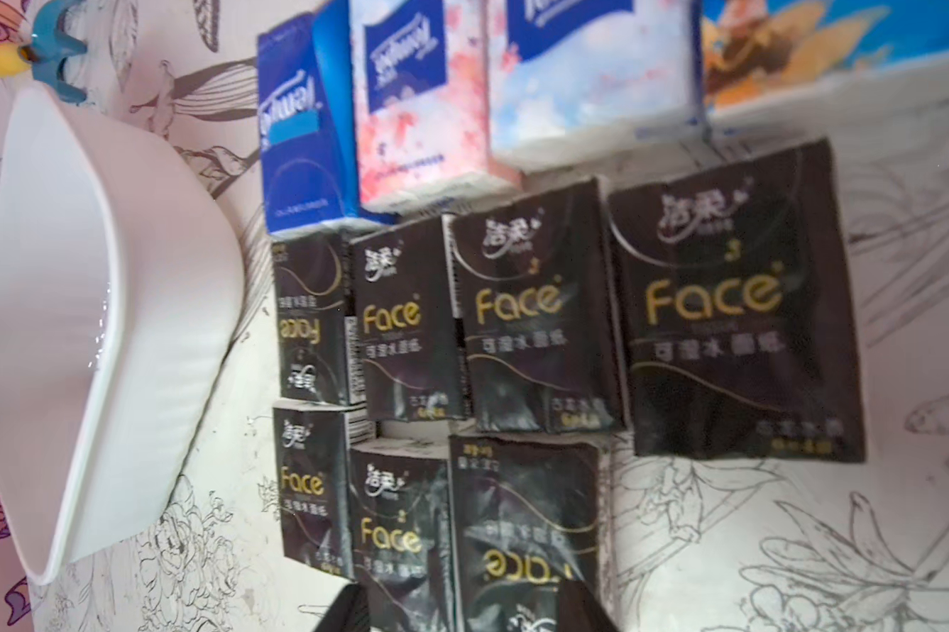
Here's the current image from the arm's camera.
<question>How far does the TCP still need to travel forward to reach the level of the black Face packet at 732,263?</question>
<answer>around 3.8cm</answer>
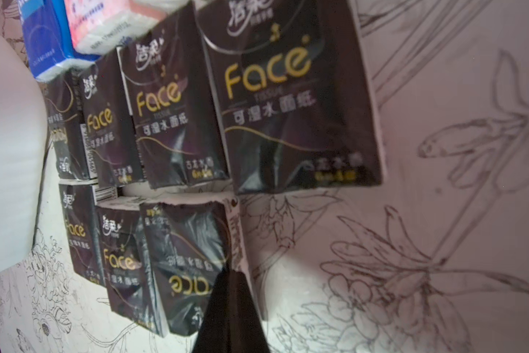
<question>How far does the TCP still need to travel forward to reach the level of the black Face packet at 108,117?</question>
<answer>around 5.5cm</answer>
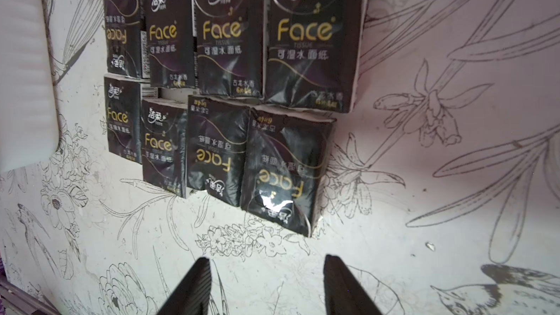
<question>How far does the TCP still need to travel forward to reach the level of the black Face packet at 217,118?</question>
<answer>around 7.2cm</answer>
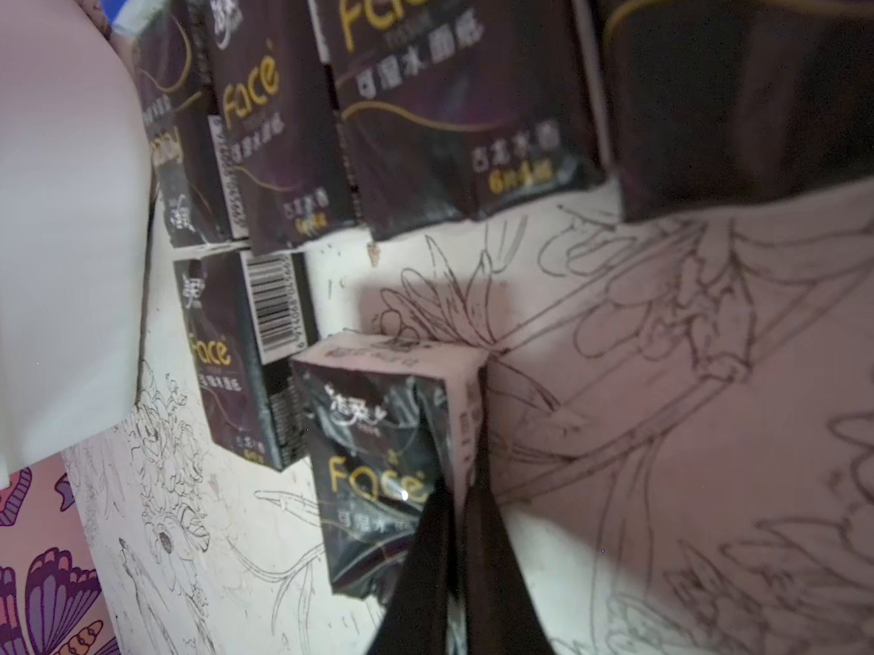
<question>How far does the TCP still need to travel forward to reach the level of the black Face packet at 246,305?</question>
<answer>around 4.1cm</answer>
